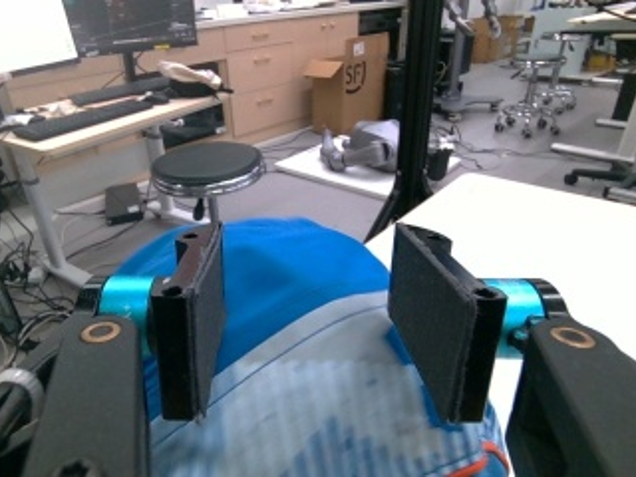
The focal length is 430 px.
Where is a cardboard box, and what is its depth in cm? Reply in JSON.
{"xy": [348, 74], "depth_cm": 290.9}
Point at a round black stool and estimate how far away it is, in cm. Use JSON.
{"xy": [205, 169], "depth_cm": 114.0}
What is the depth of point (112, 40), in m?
1.611
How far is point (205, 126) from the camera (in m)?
2.840
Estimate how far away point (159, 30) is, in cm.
171.2
